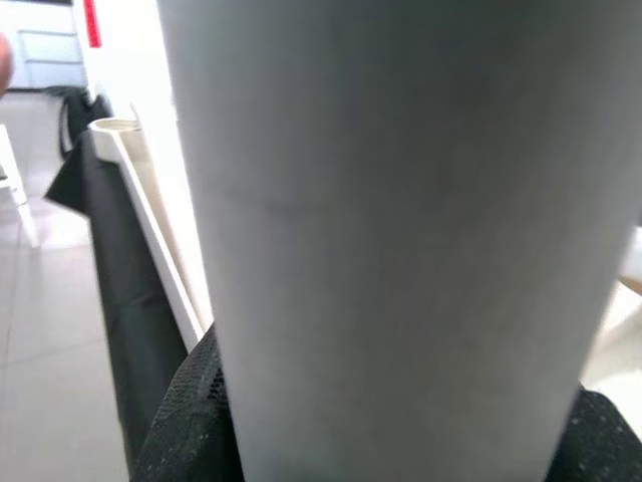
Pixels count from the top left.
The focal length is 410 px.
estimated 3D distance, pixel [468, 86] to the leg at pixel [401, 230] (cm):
1.5
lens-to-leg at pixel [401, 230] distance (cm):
4.4
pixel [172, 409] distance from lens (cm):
6.3
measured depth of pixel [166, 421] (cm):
6.2
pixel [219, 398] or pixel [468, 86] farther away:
pixel [219, 398]
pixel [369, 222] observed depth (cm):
4.4
